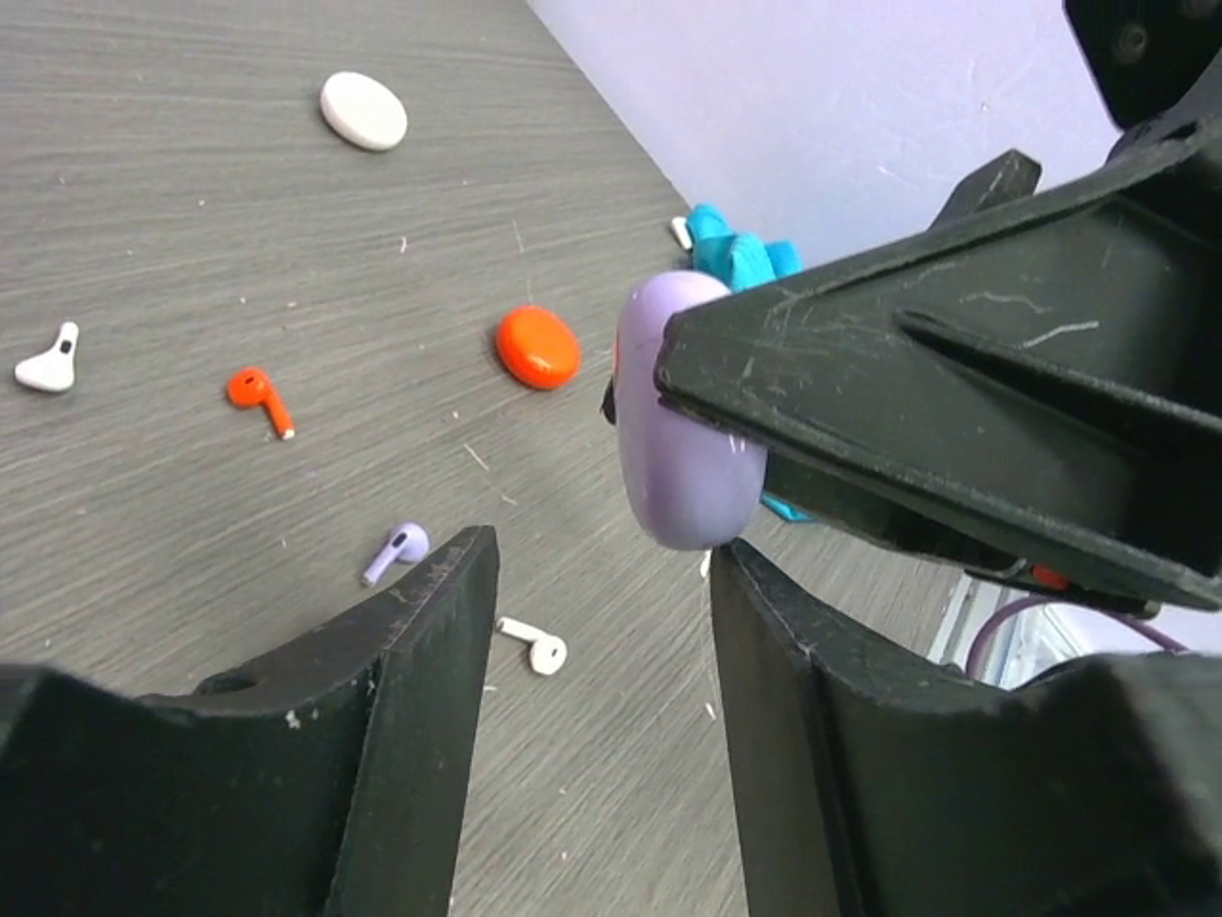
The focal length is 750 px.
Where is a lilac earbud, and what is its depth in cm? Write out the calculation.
Location: (409, 539)
Edges: (372, 562), (427, 535)
Apparent size = sqrt((427 - 372)^2 + (562 - 535)^2) = 61 px
Real size: about 2.5 cm
Depth = focal length * real size / apparent size = 750 * 2.5 / 61 = 30.7 cm
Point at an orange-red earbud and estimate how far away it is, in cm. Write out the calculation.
Location: (249, 390)
Edges: (234, 374), (292, 432)
Apparent size = sqrt((292 - 234)^2 + (432 - 374)^2) = 82 px
Real size: about 3.2 cm
Depth = focal length * real size / apparent size = 750 * 3.2 / 82 = 29.3 cm
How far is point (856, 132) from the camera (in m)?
0.611
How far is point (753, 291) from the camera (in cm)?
10.5
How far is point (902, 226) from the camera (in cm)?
61.4
